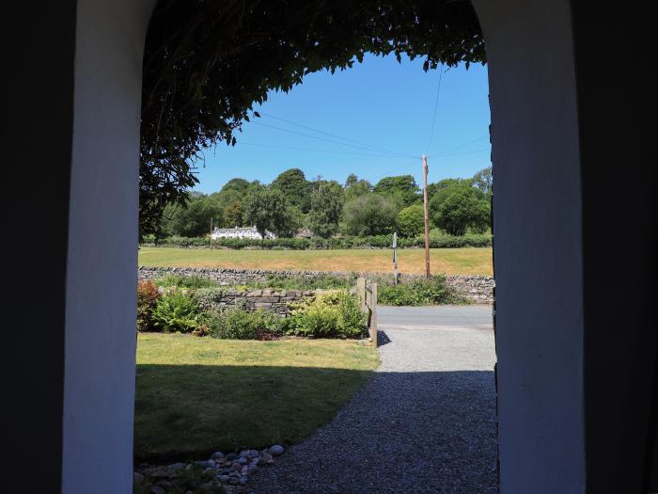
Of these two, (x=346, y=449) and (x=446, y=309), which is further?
(x=446, y=309)

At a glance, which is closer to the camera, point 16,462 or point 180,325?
point 16,462

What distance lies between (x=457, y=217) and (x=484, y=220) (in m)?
3.39

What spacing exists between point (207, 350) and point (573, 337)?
7503mm

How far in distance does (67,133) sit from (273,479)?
298 cm

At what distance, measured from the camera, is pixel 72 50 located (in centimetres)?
122

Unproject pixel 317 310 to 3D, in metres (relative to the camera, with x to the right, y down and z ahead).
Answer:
(-0.28, 1.52, 9.91)

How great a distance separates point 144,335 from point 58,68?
940 cm

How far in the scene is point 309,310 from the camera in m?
10.0

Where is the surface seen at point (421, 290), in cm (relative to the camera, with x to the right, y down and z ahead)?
(415, 194, 1844)

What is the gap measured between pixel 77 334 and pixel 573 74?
1.68 meters

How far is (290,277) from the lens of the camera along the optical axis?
2012 centimetres

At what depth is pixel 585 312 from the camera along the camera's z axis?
1.18m

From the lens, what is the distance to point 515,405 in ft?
5.33

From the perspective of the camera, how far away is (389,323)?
503 inches

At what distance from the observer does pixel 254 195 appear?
56.8 m

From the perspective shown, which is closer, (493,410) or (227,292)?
(493,410)

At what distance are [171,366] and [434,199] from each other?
189ft

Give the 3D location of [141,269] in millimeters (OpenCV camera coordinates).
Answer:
(-10613, 1277, 23297)

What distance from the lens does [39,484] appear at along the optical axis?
3.78 ft

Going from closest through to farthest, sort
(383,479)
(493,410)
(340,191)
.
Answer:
(383,479) → (493,410) → (340,191)

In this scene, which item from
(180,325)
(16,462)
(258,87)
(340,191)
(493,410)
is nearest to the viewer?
(16,462)

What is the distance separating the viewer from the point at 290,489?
3.07m
